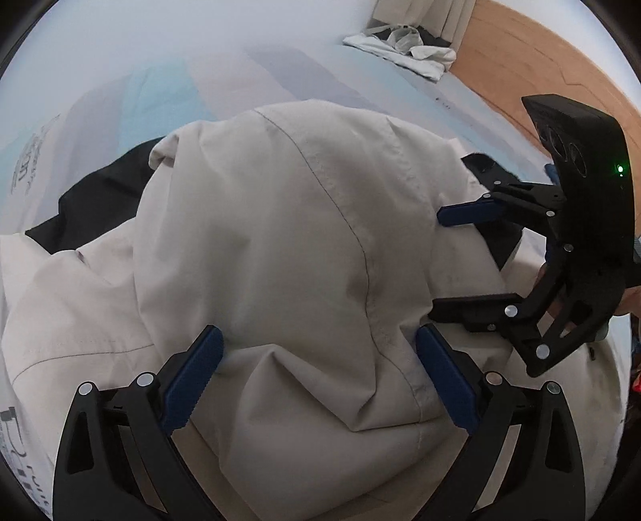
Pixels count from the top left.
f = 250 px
is there a pale blue bed sheet here
Return JSON.
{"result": true}
What is the distance between the camera and the surface at (490,322)? (Unit: m) Return JSON.
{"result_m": 0.099}
Give a pixel on a large cream jacket, and its distance along the optical axis in m. Return JSON.
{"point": [281, 241], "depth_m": 0.110}
The surface at (321,77) vs the surface at (265,164), which is nearer the lens? Return JSON.
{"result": "surface at (265,164)"}
